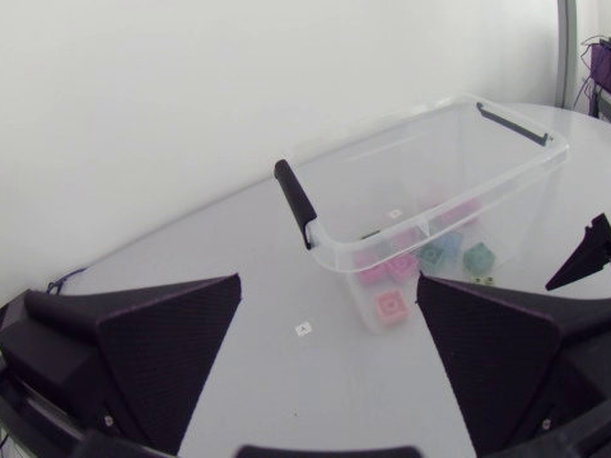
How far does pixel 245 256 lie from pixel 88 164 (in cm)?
38.7

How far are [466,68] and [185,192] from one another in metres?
0.826

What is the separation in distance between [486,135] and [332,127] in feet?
1.233

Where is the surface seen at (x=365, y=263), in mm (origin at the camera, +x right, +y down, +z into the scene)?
(38, 22, 177)

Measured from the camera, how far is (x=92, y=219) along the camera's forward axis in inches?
20.56

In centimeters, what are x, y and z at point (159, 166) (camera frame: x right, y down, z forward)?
(-30.1, -12.3, 52.9)

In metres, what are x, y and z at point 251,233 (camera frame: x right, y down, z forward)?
(-0.096, 0.009, 0.505)

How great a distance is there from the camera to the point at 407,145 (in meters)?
0.340

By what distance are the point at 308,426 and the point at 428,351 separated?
15.0cm

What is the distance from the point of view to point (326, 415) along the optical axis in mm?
253

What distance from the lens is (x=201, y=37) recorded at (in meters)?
0.419

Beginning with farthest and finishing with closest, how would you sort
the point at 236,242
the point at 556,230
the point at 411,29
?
the point at 411,29
the point at 236,242
the point at 556,230

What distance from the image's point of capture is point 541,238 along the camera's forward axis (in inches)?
12.52

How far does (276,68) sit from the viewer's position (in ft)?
1.656

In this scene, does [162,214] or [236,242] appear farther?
[162,214]

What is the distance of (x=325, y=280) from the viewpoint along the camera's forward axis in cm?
38.8

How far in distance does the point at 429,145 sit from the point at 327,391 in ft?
1.080

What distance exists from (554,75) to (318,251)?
1.457 metres

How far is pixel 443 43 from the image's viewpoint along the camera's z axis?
1.908ft

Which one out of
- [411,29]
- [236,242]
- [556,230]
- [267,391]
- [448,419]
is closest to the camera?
[448,419]

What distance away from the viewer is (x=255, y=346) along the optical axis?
13.27 inches

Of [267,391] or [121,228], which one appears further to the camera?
[121,228]

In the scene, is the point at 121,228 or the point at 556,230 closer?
the point at 556,230
